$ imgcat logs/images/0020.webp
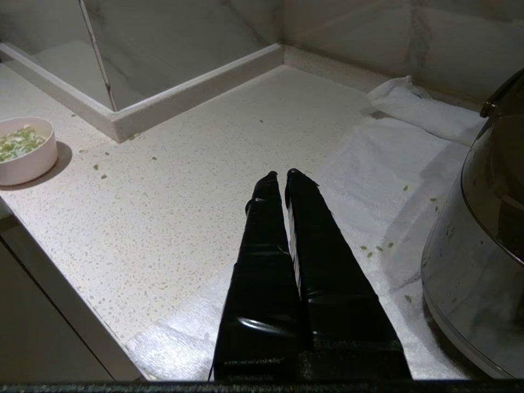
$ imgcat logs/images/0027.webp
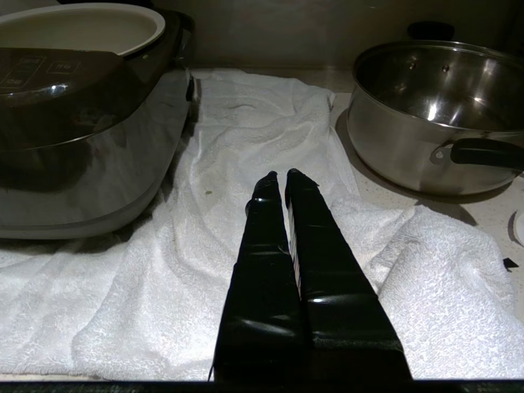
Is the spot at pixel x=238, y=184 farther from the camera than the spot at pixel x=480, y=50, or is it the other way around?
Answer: The spot at pixel x=480, y=50.
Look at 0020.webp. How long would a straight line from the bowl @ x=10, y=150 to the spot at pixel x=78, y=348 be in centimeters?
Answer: Around 47.7 cm.
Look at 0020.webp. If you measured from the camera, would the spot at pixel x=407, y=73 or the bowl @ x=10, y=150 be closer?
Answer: The bowl @ x=10, y=150.
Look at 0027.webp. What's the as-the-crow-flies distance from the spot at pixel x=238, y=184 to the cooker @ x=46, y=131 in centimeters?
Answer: Around 23.7 cm.
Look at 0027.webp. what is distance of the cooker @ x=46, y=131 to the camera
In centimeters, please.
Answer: Around 26.6 cm.
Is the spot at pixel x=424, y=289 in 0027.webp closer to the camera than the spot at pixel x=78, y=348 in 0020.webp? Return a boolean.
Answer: True
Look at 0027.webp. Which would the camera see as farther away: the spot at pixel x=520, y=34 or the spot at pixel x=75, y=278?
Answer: The spot at pixel x=520, y=34.
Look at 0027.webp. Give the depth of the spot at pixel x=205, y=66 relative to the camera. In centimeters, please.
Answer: Around 67.4 cm.
